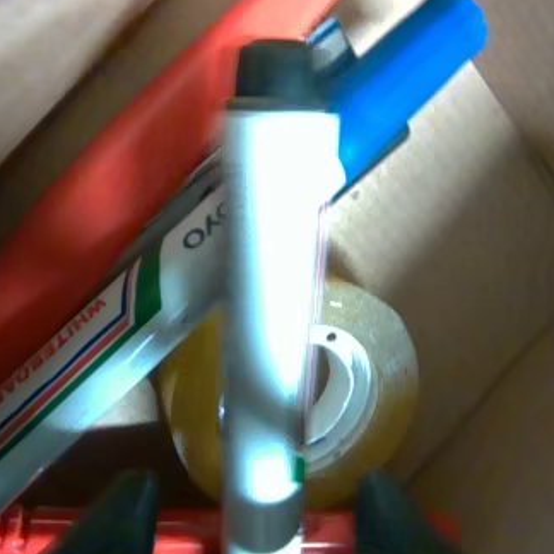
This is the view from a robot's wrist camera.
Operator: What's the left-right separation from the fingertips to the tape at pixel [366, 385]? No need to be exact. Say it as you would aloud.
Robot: three centimetres right
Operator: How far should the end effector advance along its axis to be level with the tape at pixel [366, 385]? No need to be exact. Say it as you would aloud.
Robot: three centimetres
